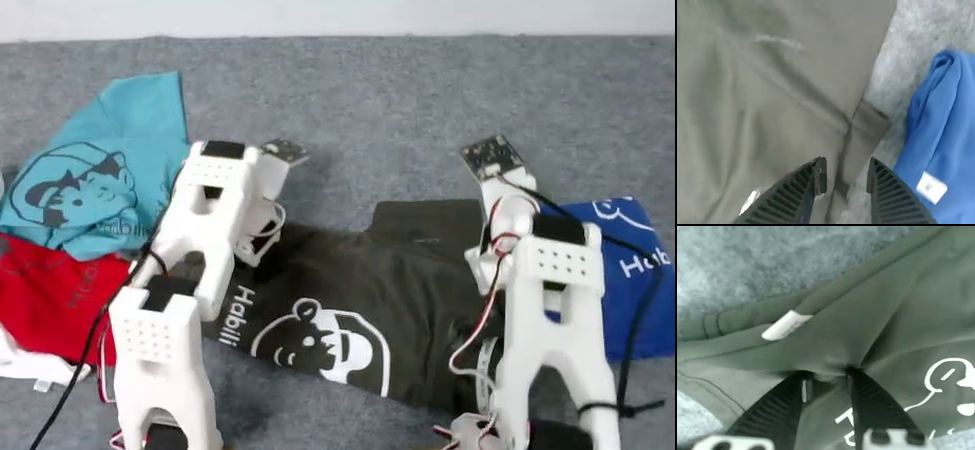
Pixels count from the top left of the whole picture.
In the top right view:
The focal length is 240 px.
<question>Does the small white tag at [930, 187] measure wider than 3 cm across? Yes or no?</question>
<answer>No</answer>
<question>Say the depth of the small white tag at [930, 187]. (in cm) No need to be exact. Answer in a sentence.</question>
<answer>The small white tag at [930, 187] sits about 16 cm away.</answer>
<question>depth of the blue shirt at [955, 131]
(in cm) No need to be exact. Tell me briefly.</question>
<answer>15 cm from the camera.</answer>
